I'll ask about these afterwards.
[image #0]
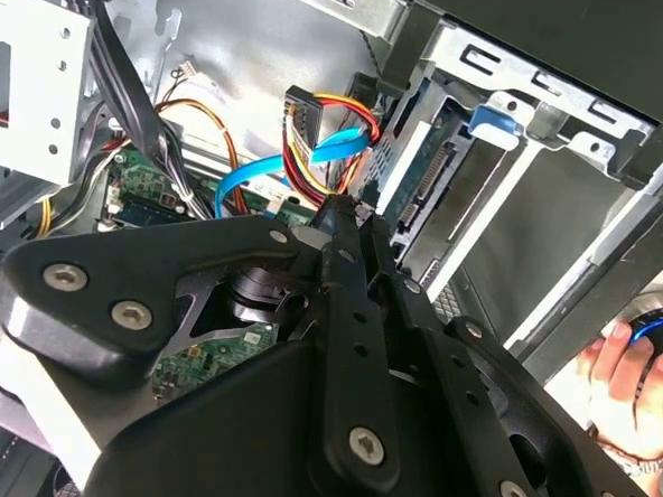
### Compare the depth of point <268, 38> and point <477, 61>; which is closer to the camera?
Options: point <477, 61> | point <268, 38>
point <477, 61>

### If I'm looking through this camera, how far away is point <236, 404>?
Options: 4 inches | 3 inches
3 inches

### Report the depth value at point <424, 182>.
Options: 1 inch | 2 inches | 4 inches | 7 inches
7 inches

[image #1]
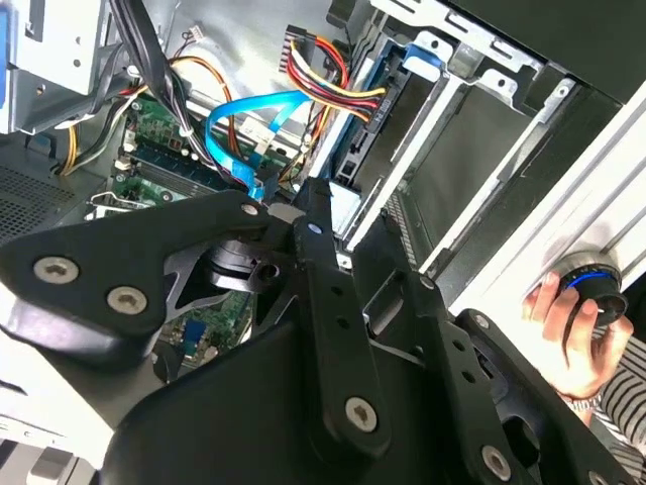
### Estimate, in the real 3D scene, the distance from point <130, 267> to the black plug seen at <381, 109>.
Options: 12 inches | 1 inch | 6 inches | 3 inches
6 inches

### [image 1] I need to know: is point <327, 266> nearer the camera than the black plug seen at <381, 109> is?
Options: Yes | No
Yes

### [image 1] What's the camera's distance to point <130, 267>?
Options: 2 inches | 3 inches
3 inches

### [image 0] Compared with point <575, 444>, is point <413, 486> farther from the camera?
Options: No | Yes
No

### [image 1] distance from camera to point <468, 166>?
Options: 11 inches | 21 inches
11 inches

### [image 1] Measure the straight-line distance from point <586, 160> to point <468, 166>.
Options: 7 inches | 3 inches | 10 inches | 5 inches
7 inches

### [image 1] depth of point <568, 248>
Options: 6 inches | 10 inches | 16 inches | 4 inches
16 inches

